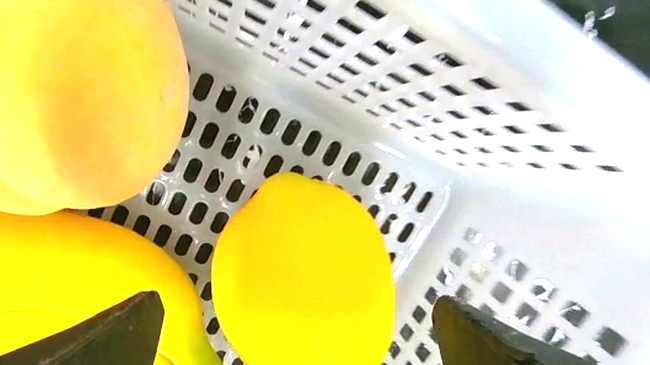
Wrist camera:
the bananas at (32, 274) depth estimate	16.1 centimetres
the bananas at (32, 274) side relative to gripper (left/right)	left
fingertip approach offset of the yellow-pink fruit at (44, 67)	2.0 centimetres
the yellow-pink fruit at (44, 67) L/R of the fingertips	left
